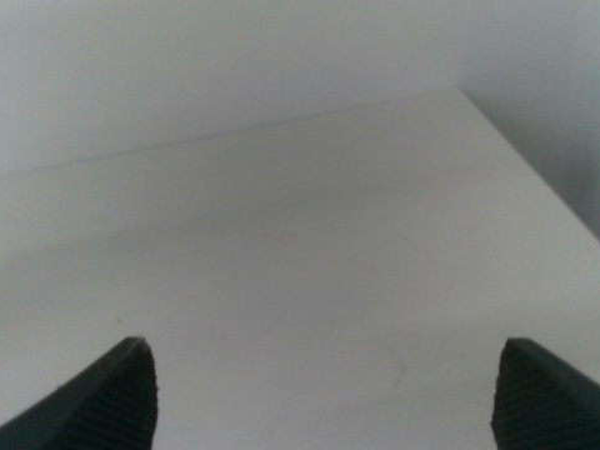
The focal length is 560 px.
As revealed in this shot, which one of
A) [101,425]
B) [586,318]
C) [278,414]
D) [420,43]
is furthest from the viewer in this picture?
[420,43]

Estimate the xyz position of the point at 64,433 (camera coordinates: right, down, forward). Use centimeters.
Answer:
(-3.2, 2.9, 7.8)

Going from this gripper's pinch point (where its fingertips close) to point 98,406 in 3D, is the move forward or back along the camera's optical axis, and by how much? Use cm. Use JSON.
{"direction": "back", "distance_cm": 3.1}

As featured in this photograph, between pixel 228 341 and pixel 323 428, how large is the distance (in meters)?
0.092

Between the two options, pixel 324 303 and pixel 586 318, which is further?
pixel 324 303

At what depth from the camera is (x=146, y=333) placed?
1.247 ft

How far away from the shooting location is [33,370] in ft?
1.210

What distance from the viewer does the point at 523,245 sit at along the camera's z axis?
397mm

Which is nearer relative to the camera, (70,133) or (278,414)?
(278,414)

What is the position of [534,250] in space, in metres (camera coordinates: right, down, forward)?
(0.161, 0.018, 0.392)

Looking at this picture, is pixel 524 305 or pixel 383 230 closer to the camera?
pixel 524 305

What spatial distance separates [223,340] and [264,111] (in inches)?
12.26

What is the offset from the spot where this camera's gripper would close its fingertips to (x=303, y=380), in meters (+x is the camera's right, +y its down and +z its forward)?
(-0.004, 0.059, 0.210)

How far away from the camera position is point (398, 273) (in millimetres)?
393

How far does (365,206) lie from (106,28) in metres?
0.310

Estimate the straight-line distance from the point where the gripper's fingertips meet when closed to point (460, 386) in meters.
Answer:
0.214

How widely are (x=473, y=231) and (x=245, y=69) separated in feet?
0.965

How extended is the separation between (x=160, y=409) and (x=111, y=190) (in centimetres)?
30.4

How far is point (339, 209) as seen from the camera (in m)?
0.469

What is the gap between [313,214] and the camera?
0.468 m

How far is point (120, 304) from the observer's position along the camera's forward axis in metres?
0.410

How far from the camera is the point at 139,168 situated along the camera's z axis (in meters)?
0.607

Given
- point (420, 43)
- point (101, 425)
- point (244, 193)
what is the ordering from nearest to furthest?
point (101, 425) → point (244, 193) → point (420, 43)

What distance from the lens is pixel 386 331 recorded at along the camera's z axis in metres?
0.350

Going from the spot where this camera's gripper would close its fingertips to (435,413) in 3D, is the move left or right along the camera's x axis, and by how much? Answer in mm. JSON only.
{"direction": "right", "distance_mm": 65}

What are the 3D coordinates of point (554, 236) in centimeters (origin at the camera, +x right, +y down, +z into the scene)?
(17.9, 0.8, 40.0)

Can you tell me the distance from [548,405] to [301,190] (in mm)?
416
